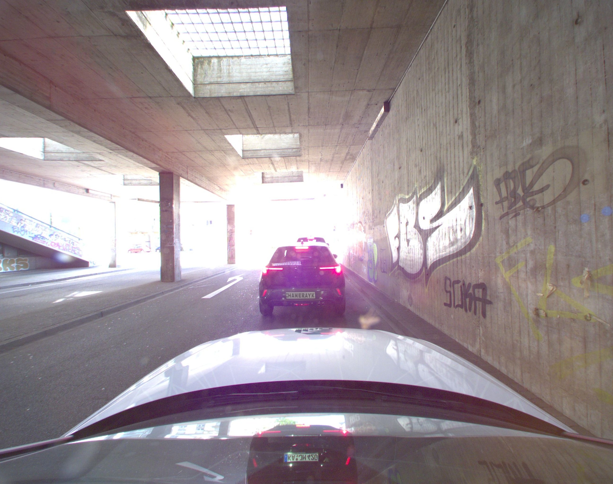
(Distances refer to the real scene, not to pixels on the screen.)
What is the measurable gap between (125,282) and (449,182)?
11544mm

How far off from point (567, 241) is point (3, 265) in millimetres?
21819

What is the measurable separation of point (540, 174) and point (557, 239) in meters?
0.58

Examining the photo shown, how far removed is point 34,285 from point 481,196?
51.6ft

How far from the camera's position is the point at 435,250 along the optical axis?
3.75 metres

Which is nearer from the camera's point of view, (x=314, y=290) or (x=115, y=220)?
(x=314, y=290)

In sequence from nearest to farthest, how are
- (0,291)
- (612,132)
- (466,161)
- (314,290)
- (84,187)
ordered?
(612,132) < (466,161) < (314,290) < (0,291) < (84,187)

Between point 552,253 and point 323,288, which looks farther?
point 323,288

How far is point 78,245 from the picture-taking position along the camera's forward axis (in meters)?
14.8

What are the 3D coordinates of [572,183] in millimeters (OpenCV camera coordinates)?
(2034, -439, 1781)

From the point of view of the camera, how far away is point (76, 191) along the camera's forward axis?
13.1 m

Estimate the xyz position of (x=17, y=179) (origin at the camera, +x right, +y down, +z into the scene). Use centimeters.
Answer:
(-1333, -276, 1041)

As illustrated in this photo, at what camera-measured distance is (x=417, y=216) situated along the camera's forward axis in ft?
14.3

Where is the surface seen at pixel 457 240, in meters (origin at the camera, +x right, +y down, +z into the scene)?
(2.03, 0.00, 3.17)

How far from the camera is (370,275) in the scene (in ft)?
25.5

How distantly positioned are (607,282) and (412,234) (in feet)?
9.87

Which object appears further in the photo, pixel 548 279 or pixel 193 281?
pixel 193 281

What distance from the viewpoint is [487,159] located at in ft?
8.64

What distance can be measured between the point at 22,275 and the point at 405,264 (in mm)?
18063

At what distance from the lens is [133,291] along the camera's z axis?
22.4ft

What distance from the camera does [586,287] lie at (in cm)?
170

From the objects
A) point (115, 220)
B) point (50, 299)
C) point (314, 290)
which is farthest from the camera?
point (115, 220)

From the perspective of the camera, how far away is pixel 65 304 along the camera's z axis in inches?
215
